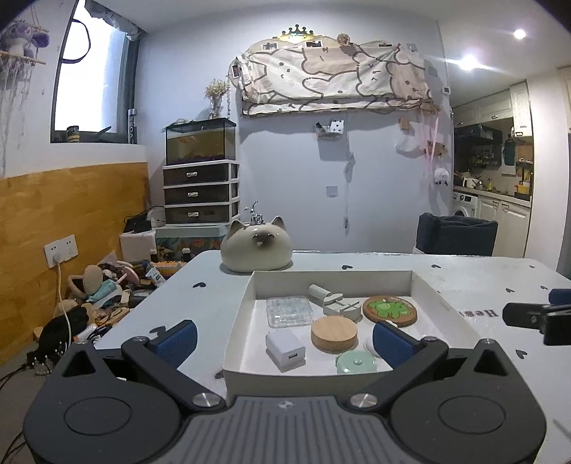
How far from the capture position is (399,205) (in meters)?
1.27

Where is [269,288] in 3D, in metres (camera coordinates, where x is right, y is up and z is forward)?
(-0.028, -0.052, 0.501)

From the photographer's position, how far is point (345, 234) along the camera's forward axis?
1.35 m

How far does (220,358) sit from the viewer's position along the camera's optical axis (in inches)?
13.26

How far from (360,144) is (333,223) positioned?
432mm

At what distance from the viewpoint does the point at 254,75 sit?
1091 millimetres

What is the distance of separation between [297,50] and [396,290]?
1.26 m

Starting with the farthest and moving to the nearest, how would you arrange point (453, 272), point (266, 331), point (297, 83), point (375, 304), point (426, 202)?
point (426, 202) > point (297, 83) > point (453, 272) > point (375, 304) > point (266, 331)

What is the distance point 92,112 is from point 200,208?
0.84 metres

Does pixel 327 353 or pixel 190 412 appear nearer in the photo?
pixel 190 412

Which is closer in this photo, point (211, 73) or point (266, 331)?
point (266, 331)

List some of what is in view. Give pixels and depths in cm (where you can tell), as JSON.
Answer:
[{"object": "clear plastic case", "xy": [289, 311]}, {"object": "dark chair", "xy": [456, 234], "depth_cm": 84.1}, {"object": "cat-shaped ceramic pot", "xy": [256, 246], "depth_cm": 60.6}, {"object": "pale green disc", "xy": [356, 362], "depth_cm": 30.1}, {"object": "round wooden lid", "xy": [334, 334], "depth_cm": 35.6}, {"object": "green frog", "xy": [390, 311], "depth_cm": 42.4}]

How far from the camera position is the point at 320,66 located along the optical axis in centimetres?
105.7

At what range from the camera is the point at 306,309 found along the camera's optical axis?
0.44 meters

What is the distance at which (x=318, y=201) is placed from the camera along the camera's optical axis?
1319mm

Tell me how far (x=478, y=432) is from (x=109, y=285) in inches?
42.11

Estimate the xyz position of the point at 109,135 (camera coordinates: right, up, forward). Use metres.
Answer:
(-0.912, 0.647, 1.053)

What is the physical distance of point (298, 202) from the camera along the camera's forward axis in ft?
4.36
